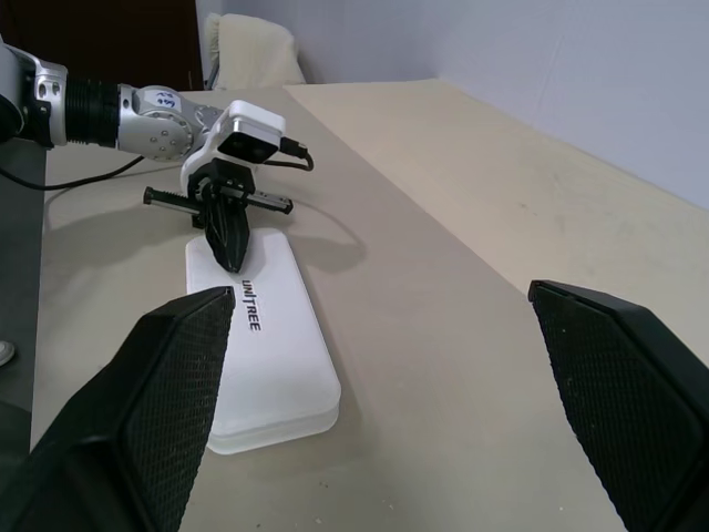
Tell me the distance between point (32, 75) and the case at (277, 355). Tell me briefly.
Best guess: 282 millimetres.
Which is closer to where the photo was taken from, the case at (277, 355) or point (577, 305)? Tell me briefly.
Point (577, 305), I think.
distance camera point (132, 248)
Tell me briefly.
382 millimetres.
From this vantage point, how far off is point (261, 514)? Tell me briefly.
225 millimetres, roughly.
How far from the camera would you say point (632, 456) is? Tell me briefly.
Roughly 67 millimetres.
At what distance from the camera does point (32, 75) appear? Tell me briefly.
Estimated at 326 millimetres.
